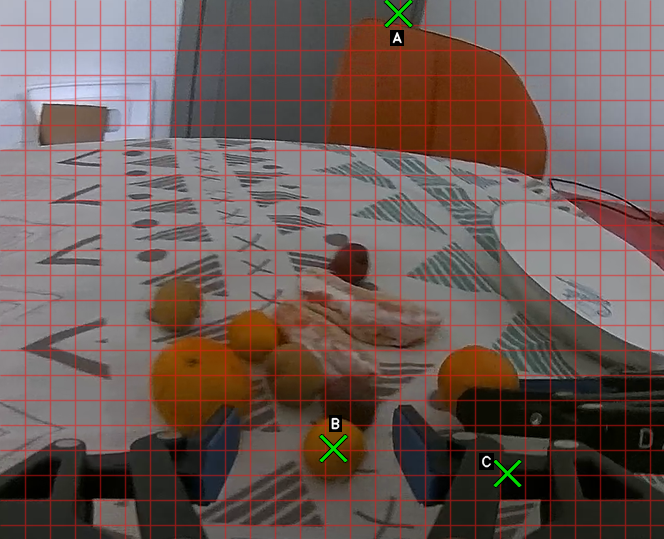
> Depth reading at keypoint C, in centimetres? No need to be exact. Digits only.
9
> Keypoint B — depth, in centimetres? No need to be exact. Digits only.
17
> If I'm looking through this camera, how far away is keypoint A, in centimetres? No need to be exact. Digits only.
159
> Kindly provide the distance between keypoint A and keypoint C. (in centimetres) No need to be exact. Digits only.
184
